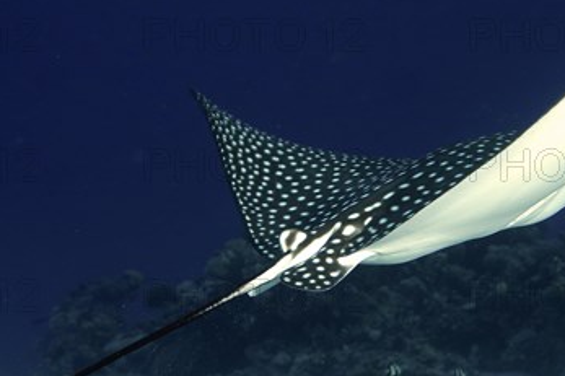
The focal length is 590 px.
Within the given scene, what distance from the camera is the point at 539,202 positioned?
11.5 ft

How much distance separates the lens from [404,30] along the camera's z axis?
76.0 metres

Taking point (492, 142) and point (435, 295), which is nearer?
point (492, 142)

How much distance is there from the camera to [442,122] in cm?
7103

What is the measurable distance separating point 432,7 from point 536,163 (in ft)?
252

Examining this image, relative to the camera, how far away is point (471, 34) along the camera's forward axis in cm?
7218

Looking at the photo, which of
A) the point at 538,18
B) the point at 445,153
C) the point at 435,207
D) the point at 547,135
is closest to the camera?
the point at 547,135

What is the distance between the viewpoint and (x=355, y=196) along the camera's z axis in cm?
436

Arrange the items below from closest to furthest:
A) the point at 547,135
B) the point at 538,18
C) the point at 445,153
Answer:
the point at 547,135
the point at 445,153
the point at 538,18

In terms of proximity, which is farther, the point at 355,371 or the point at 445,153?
the point at 355,371

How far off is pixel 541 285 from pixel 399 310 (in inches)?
110

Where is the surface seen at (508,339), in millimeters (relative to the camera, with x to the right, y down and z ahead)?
(4340, 2903, 11122)

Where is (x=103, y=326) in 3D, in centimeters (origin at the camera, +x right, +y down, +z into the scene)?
(-442, 343, 1472)

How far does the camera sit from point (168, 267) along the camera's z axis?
58.3m

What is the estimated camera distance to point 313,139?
245 ft

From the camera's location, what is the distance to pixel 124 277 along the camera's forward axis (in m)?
16.5

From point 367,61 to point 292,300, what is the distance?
233 ft

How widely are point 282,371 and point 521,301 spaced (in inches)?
192

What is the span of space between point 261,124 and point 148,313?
55.9 m

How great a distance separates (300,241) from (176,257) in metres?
61.8

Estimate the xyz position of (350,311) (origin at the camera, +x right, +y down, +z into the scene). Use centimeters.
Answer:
(138, 249, 1180)

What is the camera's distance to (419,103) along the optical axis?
75.1m

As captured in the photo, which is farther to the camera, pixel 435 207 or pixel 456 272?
pixel 456 272
